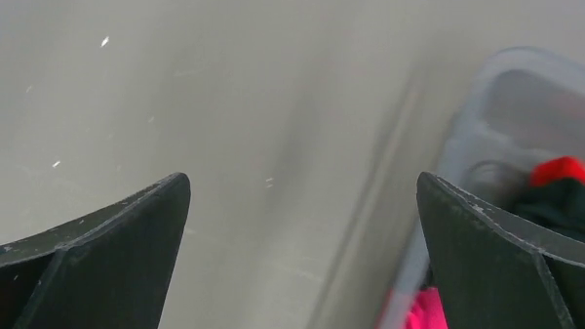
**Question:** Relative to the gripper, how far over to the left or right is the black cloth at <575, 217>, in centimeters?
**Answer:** 19.6 cm to the right, more or less.

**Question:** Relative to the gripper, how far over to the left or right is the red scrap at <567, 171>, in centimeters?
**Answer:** 20.4 cm to the right, more or less.

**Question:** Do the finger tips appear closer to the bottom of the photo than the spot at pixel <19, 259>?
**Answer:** No.

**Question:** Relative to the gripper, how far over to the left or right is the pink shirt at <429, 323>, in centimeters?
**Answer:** 8.5 cm to the right, more or less.

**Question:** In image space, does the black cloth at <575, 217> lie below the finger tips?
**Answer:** Yes.

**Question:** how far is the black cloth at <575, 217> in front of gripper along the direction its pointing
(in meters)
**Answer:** That'd be 0.045 m.

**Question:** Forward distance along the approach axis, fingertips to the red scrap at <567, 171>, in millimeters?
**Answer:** About 83 mm.

